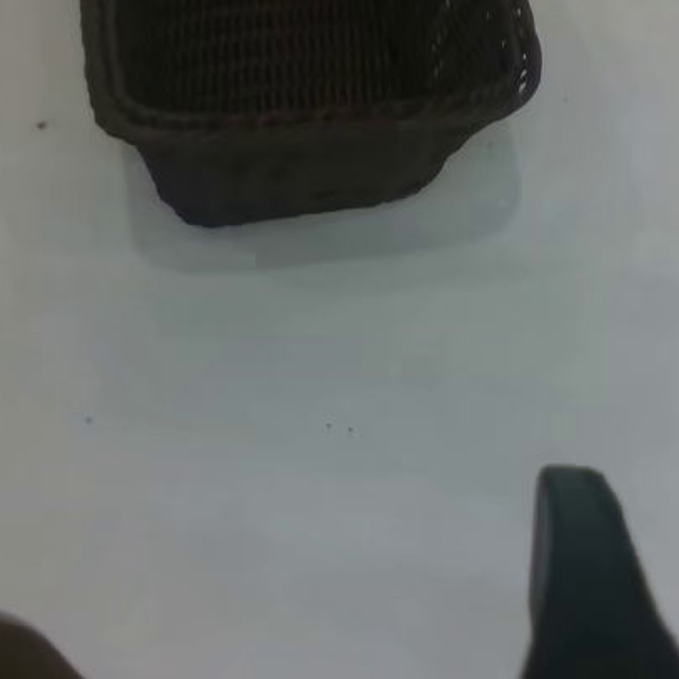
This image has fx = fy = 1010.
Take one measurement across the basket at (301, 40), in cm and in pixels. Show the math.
Real span ≈ 19.3 cm
Edges: (85, 52), (539, 52)
Span in the image = 539 - 85 = 454 px
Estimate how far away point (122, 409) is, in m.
0.46
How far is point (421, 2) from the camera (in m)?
0.54
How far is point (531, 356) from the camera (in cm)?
48.1
